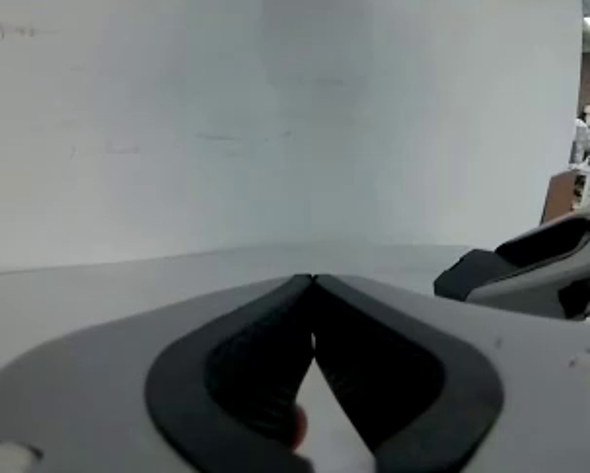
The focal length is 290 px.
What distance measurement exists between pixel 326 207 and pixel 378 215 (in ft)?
0.43

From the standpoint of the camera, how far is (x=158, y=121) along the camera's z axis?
34.0cm

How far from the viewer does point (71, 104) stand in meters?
0.28

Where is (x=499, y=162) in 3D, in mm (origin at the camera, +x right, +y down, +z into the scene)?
(603, -182, 736)

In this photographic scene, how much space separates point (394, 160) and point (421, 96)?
0.14 m

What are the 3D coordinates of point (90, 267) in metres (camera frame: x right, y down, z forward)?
(-0.283, 0.059, 0.384)

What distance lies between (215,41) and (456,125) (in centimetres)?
55.4

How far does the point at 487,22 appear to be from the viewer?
0.50m

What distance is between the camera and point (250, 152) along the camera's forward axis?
411mm

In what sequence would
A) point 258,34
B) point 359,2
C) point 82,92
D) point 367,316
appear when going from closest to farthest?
point 367,316
point 82,92
point 258,34
point 359,2

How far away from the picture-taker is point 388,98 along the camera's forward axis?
1.544 ft

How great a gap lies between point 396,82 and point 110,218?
518mm

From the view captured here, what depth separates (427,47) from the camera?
0.46 meters

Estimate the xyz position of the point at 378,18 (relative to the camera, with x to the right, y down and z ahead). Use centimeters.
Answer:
(14.5, -36.3, 39.1)

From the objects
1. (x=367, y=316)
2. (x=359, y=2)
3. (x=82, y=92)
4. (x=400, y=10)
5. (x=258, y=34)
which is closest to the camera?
(x=367, y=316)

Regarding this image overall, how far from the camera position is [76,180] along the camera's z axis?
33.1 centimetres

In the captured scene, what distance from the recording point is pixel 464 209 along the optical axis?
2.386 ft

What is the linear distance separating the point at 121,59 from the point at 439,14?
588mm

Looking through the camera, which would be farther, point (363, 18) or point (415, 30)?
point (415, 30)

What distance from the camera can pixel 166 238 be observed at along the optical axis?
418 millimetres

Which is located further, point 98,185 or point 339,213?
point 339,213

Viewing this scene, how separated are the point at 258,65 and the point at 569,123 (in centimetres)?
147.1
